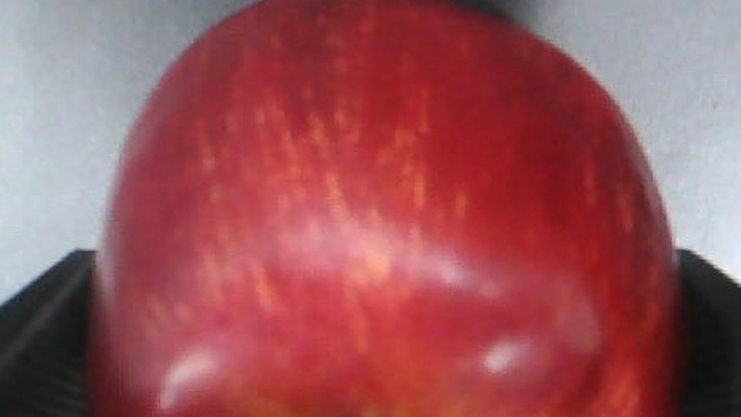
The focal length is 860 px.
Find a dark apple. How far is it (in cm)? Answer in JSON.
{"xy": [387, 300], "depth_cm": 8.0}
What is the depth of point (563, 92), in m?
0.097
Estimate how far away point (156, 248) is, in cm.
8.7
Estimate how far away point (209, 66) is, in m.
0.097
